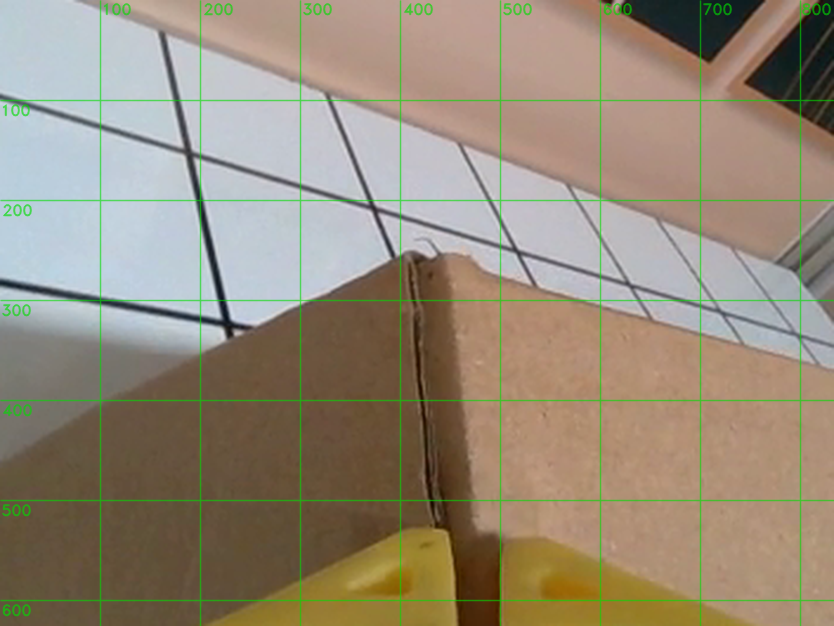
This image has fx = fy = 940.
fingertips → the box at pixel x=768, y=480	63mm.
